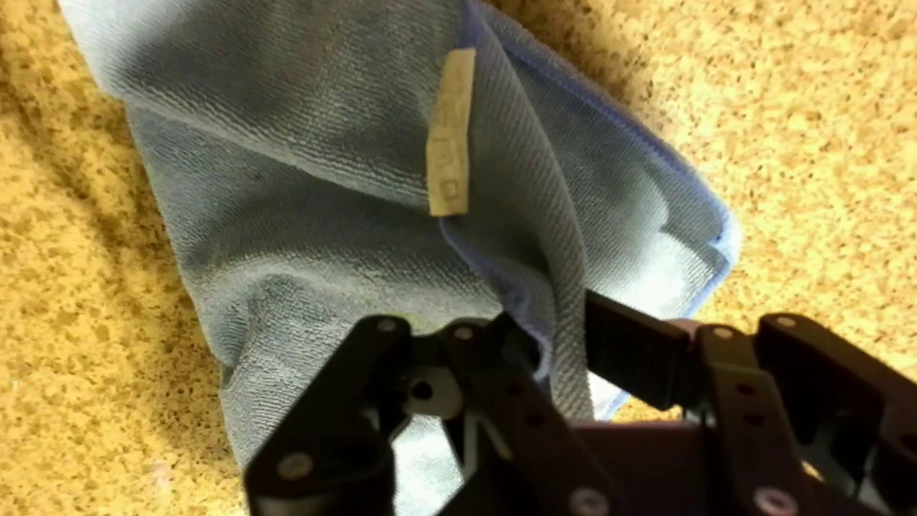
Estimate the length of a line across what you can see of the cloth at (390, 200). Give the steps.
True span ≈ 22.9 cm
Edges: (168, 231), (684, 161)
Span in pixels = √((684 - 168)² + (231 - 161)²) = 521 px
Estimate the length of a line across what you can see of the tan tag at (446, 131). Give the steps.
True span ≈ 1.2 cm
Edges: (430, 131), (467, 132)
Span in pixels = √((467 - 430)² + (132 - 131)²) = 37 px
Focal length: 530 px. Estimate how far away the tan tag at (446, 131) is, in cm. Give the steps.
Distance = focal length · true span / span in pixels = 530 · 1.2 / 37 = 17.2 cm
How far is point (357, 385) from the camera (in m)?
0.10
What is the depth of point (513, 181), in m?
0.15
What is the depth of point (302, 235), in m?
0.21
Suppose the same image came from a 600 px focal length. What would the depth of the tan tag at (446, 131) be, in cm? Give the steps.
Distance = focal length · true span / span in pixels = 600 · 1.2 / 37 = 19.5 cm
